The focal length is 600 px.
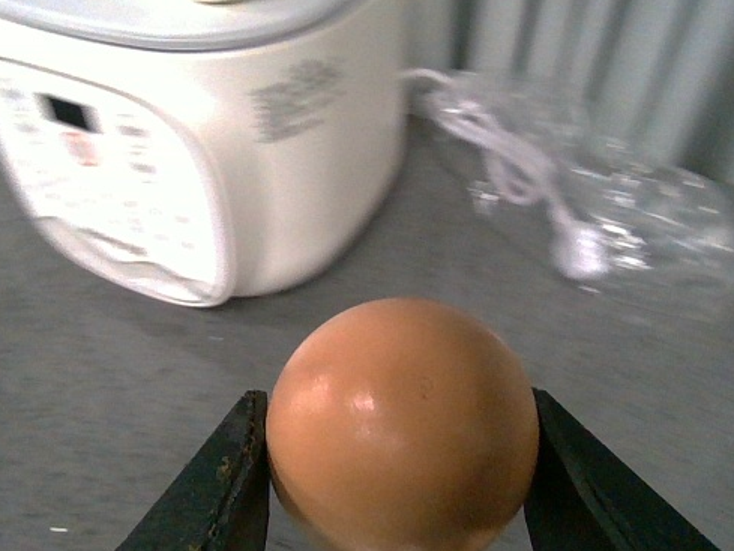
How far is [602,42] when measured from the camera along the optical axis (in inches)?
16.96

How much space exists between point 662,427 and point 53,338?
0.327 m

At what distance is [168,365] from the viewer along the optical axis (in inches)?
12.54

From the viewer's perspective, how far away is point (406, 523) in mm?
77

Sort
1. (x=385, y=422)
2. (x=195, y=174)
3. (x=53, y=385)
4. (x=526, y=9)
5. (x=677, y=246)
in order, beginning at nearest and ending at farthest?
(x=385, y=422) → (x=195, y=174) → (x=53, y=385) → (x=677, y=246) → (x=526, y=9)

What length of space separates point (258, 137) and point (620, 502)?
8.60 inches

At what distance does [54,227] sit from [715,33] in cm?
42.8

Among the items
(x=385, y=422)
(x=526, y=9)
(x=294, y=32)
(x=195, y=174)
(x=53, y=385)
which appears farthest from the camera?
(x=526, y=9)

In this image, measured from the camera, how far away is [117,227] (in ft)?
0.993

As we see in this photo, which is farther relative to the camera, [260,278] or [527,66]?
[527,66]

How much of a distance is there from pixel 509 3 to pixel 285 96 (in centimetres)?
26.1

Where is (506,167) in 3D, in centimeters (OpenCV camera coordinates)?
(9.6, -7.5, 41.8)

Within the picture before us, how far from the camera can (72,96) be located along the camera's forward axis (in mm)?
247

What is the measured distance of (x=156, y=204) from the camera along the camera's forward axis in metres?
0.278

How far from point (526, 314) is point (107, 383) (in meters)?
0.233

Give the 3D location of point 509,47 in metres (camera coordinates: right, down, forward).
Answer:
(0.107, -0.172, 0.456)

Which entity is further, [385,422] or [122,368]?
[122,368]

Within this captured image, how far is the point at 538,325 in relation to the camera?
1.106 ft

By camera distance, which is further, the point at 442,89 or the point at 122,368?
the point at 442,89

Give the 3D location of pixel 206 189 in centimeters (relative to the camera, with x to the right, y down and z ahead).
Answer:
(-7.1, -3.8, 25.9)

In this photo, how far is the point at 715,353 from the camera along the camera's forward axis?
0.325m

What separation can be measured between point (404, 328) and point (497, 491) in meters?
0.025

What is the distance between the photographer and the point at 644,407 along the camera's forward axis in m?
0.304
